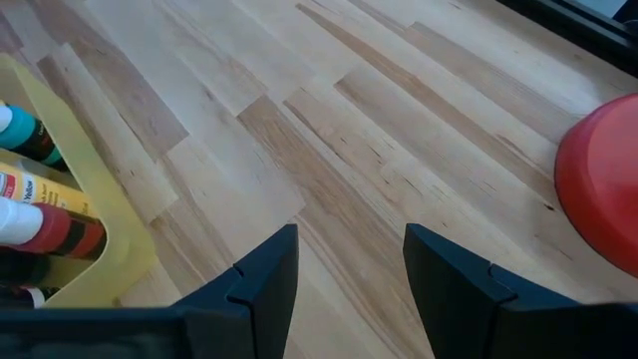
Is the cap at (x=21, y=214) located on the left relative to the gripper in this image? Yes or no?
yes
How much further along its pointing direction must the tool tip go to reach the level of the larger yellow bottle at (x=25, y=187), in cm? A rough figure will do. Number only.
11
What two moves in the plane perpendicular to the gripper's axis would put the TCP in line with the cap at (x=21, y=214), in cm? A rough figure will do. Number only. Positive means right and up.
[-20, -4]
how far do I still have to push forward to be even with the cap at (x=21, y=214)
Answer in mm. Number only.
85
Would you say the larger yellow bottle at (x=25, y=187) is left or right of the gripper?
left
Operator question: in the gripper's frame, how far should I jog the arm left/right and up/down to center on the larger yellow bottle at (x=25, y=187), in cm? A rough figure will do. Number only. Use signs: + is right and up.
[-22, -3]
